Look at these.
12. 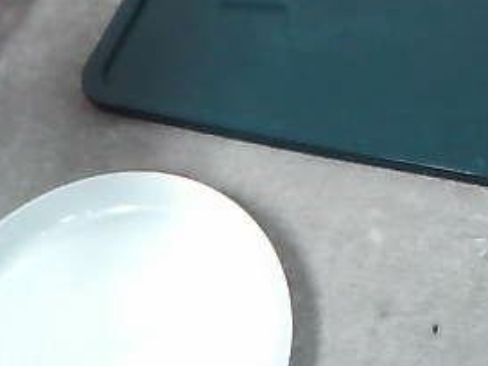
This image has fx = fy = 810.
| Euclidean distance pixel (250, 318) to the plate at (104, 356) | 0.072 metres |
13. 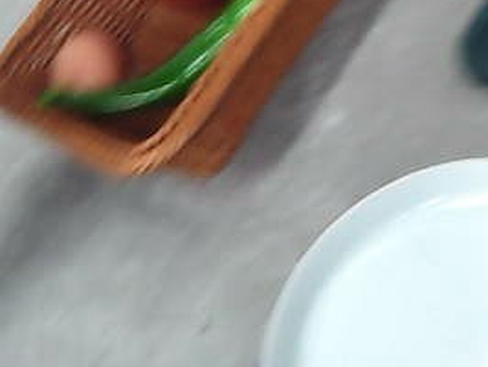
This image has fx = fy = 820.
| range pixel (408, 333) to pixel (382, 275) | 0.034 metres |
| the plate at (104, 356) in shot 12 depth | 0.384 metres |
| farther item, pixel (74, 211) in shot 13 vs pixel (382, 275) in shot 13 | pixel (74, 211) in shot 13 |
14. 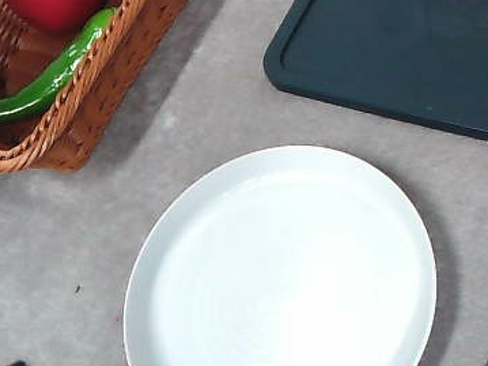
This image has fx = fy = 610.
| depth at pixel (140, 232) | 0.420 metres |
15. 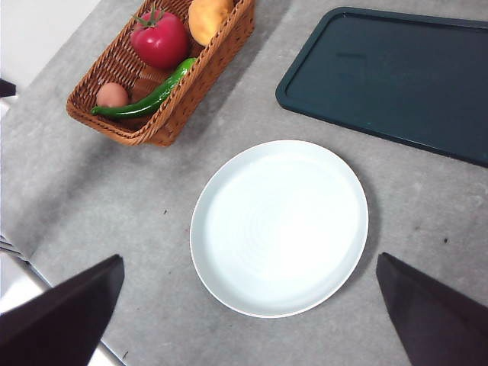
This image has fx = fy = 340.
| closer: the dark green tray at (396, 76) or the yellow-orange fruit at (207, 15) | the dark green tray |
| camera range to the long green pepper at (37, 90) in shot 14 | 0.464 metres |
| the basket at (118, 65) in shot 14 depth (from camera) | 0.457 metres |
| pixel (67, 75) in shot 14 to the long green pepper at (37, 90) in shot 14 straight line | 0.025 metres |
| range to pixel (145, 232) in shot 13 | 0.507 metres |
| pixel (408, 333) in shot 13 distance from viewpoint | 0.371 metres |
